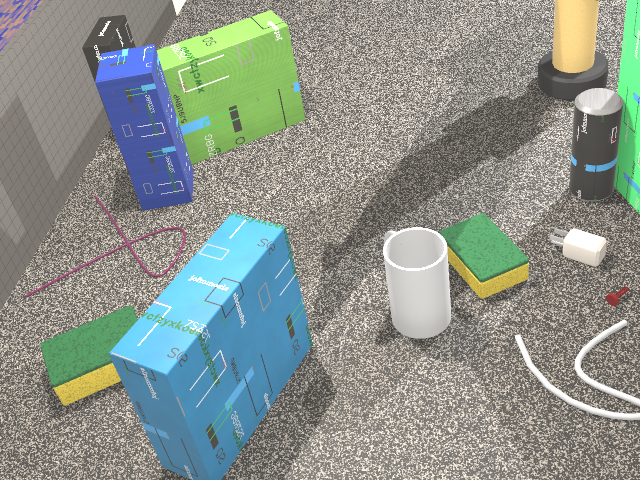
Input: Is the box @ x=233, y=84 at less than 71 centimeters from the camera? Reply YES or NO.
Output: NO
Input: Pixel x=519, y=36 nearer to the lens than the plug @ x=581, y=246? Reply YES or NO.
Output: NO
Input: Do you think pixel x=532, y=73 or pixel x=199, y=235 is closer to the camera?
Output: pixel x=199, y=235
Input: What's the camera depth reading for pixel x=569, y=378?
Output: approximately 83.1 centimeters
Input: Depth to pixel x=102, y=324, please.
Output: approximately 93.1 centimeters
Input: What depth would a depth sensor at the camera report for pixel x=136, y=465?
Output: approximately 82.9 centimeters
Input: the camera and pixel x=196, y=449 more than 100 centimeters apart? Reply YES or NO.
Output: NO
Input: What is the true 3D distance from the plug @ x=581, y=246 to the box @ x=233, y=84?
Output: approximately 52.4 centimeters
